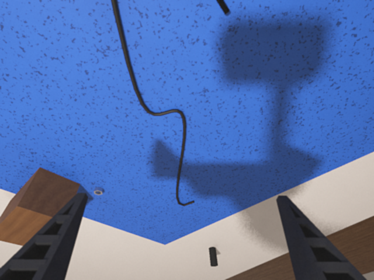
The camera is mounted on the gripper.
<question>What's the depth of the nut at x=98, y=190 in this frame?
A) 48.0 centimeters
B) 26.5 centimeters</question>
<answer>B</answer>
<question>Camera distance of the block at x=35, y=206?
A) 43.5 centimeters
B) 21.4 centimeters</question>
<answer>B</answer>
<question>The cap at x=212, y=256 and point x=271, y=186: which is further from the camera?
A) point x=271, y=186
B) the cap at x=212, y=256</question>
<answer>B</answer>
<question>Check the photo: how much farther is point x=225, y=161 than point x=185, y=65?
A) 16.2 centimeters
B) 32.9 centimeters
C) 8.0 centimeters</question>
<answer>C</answer>
